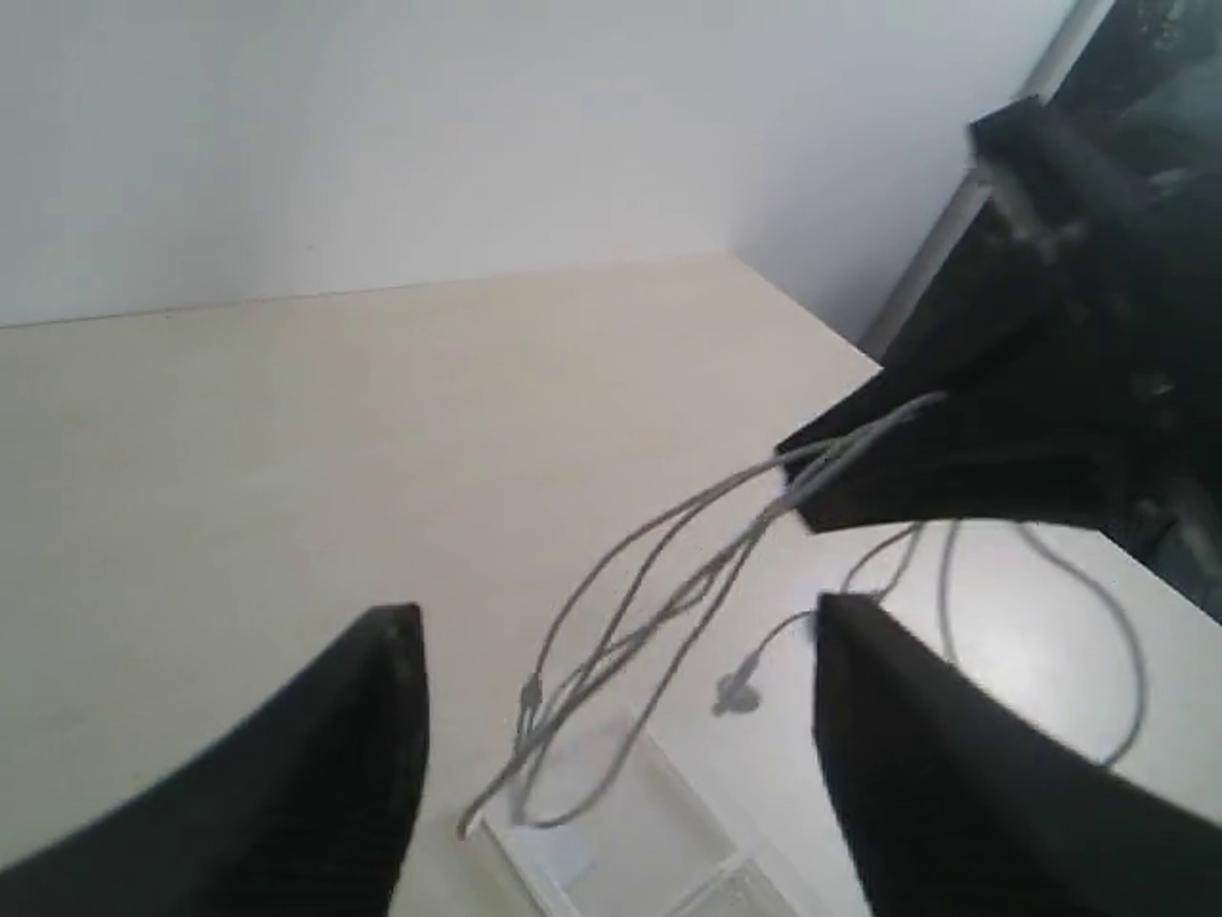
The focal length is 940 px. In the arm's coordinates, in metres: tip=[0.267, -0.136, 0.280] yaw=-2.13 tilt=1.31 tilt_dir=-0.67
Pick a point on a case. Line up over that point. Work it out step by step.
Case: pixel (631, 849)
Where the gripper would land: below the picture
Offset right in the picture ≈ 0.137 m
Offset up in the picture ≈ 0.156 m
Picture right, in the arm's axes = (cos(yaw), sin(yaw)) = (cos(-2.13), sin(-2.13)) = (-0.531, -0.848)
Picture up, in the arm's axes = (-sin(yaw), cos(yaw)) = (0.848, -0.531)
Move = offset right · picture right + offset up · picture up = 0.137 · (-0.531, -0.848) + 0.156 · (0.848, -0.531) = (0.060, -0.199) m
Target = tip + move = (0.267, -0.136) + (0.060, -0.199) = (0.327, -0.335) m
Length of the move = √(0.060² + (-0.199)²) = 0.208 m
Already lined up (within 0.02 m)? 0.208 ≥ 0.02, so no
